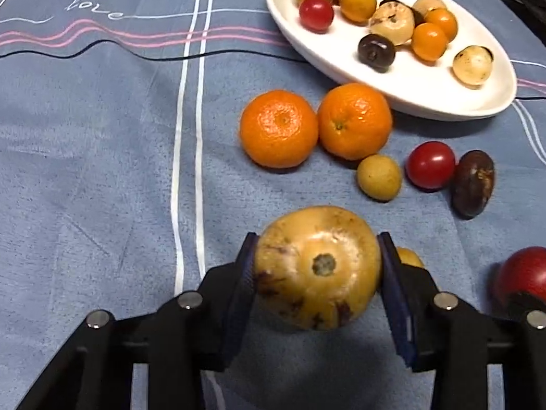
How much is the width of the red tomato? Give it in centimetres. Answer: 3.0
How much distance lies between the yellow-brown speckled fruit at pixel 317,268 and the white oval plate at pixel 484,97, point to point? Give it in centimetres. Answer: 24.8
What's the camera's distance to the dark purple fruit at pixel 473,183? Give it in centimetres. Answer: 17.4
